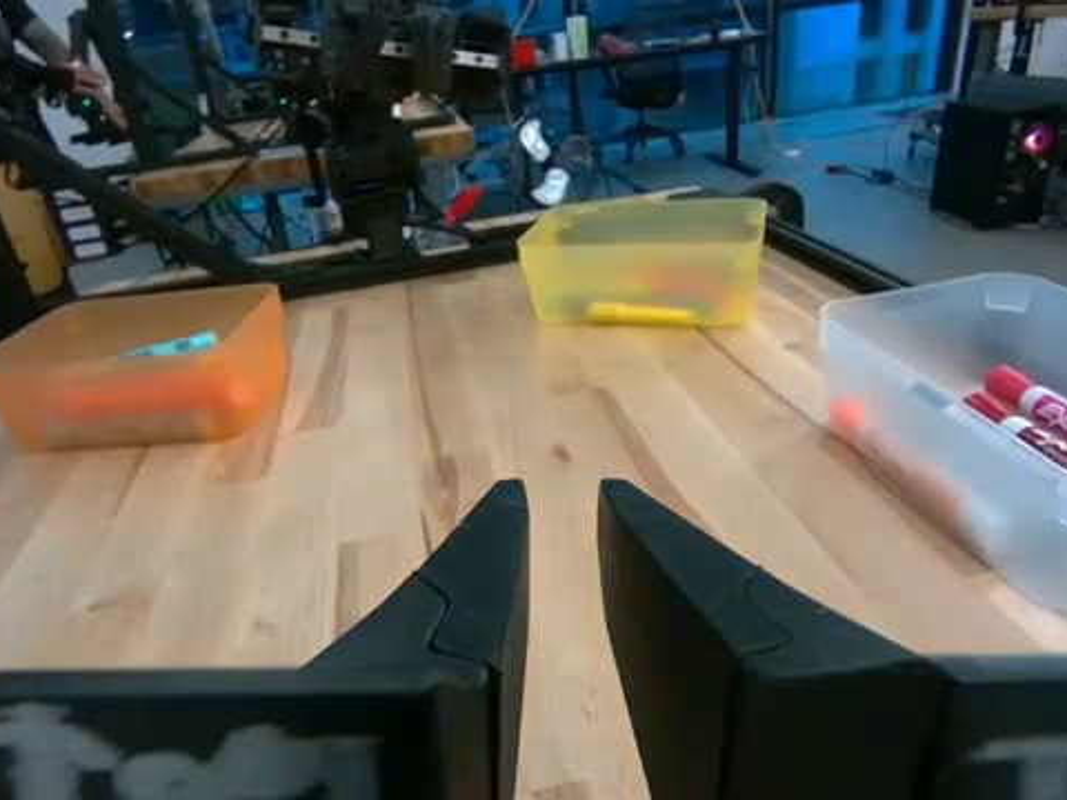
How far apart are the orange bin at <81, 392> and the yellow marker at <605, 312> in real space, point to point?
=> 37.3 centimeters
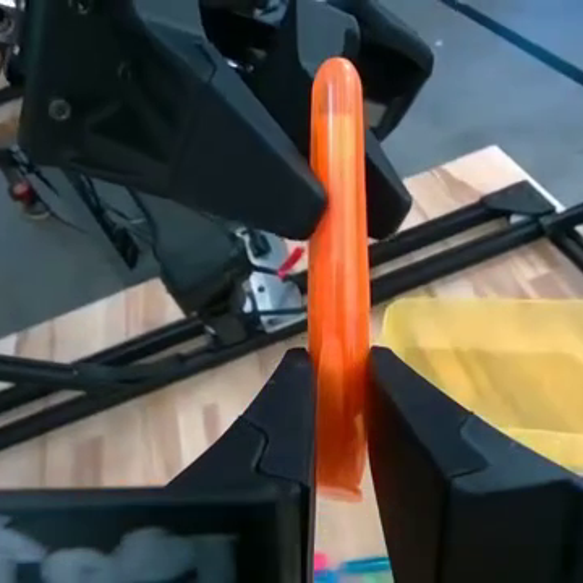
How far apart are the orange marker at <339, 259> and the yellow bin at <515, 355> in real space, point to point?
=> 44.9 centimeters
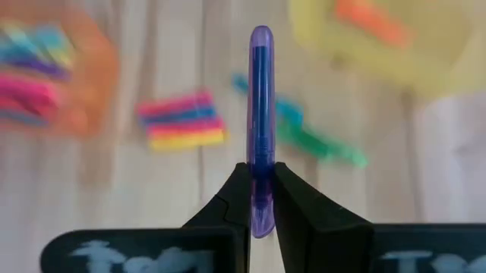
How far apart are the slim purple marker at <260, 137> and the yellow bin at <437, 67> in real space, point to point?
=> 25.5 centimeters
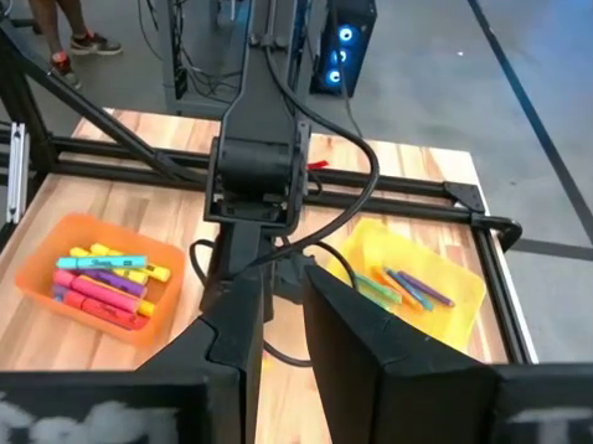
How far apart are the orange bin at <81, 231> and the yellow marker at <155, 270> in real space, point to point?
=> 12.6 centimeters
